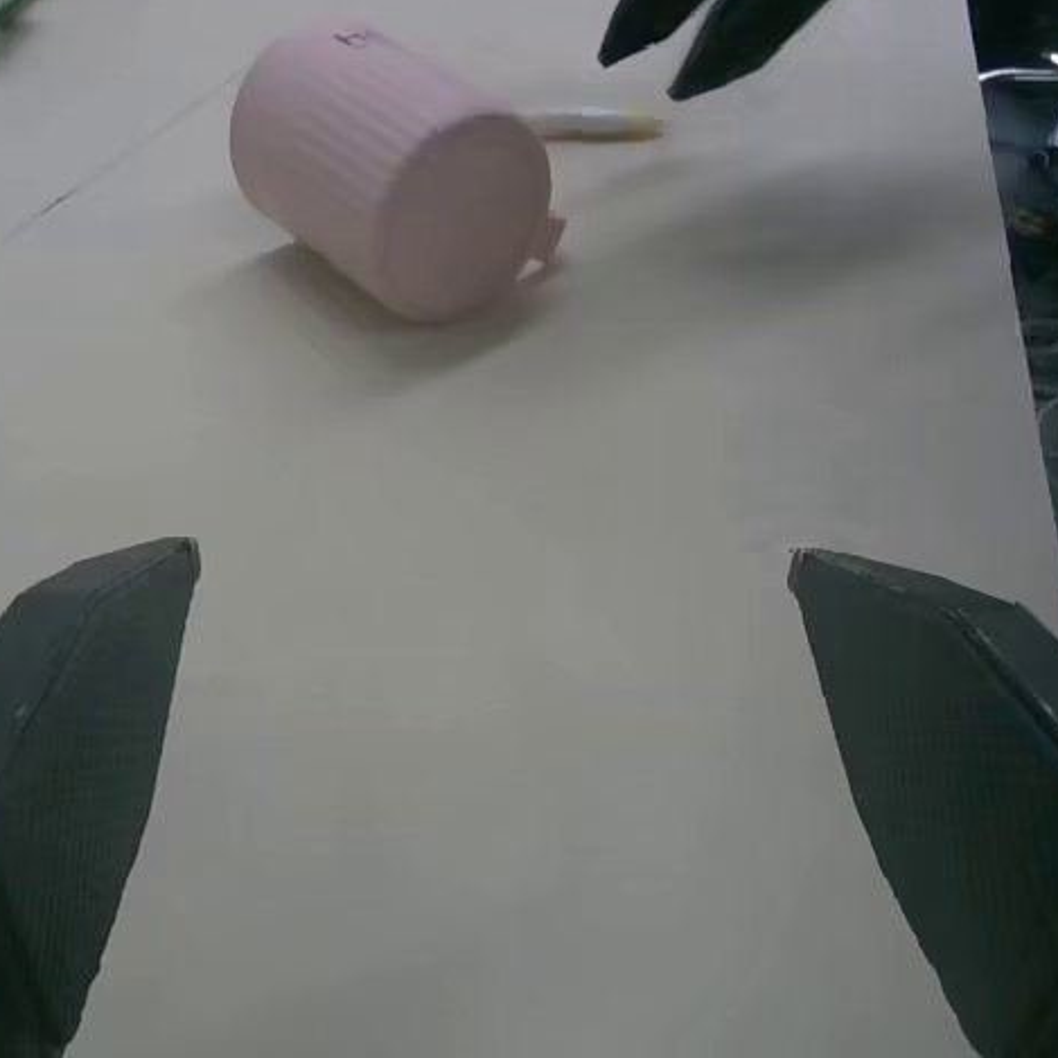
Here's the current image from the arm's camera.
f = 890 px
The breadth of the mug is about 65 millimeters.
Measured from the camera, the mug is 248 millimeters away.
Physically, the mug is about 107 millimeters in length.
